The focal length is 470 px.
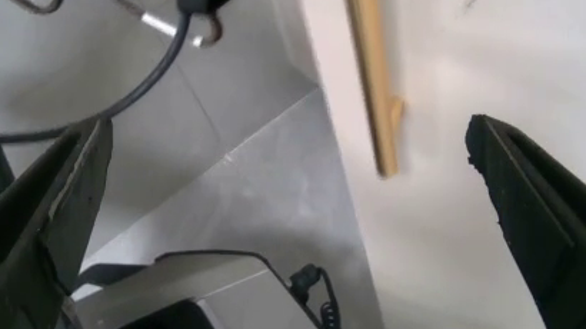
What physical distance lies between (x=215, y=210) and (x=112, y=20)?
41.7cm

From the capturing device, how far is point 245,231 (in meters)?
0.892

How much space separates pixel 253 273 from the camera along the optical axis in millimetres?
804

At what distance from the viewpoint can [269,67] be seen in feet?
3.080

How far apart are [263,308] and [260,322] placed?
2.3 cm

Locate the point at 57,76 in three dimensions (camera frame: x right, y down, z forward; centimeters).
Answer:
(-37.3, -13.9, 70.7)

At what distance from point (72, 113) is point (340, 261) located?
51.9 cm

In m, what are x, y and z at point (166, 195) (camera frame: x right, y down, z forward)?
(-0.276, 0.067, 1.004)

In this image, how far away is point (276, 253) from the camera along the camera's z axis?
849mm

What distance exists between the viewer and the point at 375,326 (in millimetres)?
749

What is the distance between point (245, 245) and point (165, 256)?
148 mm

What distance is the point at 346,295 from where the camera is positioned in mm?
786

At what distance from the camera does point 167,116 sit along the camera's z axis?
2.868 feet

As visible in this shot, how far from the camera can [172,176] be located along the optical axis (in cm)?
97.8

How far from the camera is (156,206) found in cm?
100.5

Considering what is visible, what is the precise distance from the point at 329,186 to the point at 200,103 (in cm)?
29.4

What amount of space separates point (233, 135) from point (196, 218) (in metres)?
0.192

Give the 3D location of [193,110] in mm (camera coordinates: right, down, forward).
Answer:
(-195, -105, 900)
